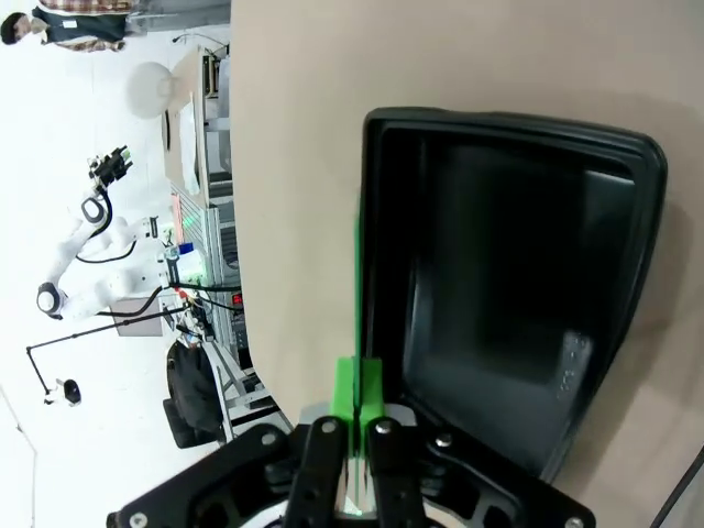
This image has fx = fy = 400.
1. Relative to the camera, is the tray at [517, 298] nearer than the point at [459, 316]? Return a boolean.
True
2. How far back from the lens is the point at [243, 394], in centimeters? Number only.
186.3
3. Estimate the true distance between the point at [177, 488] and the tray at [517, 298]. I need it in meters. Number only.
0.149
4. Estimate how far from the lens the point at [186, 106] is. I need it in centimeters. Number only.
131.7
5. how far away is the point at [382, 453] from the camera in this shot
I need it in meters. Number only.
0.094
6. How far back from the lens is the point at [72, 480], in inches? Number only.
92.2
